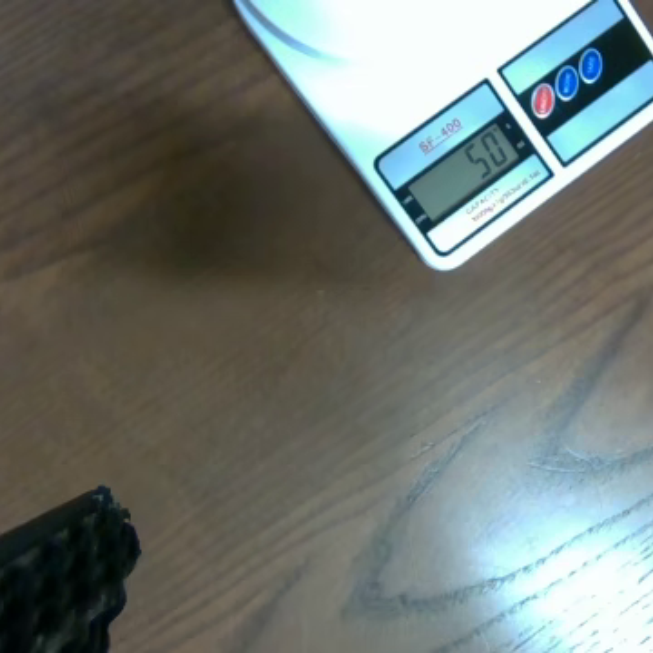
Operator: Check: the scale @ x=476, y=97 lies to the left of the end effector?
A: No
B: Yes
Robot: A
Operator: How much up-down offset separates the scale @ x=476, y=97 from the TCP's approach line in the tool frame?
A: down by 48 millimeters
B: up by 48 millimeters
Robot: B
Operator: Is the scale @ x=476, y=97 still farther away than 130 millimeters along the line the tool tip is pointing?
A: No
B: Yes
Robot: B
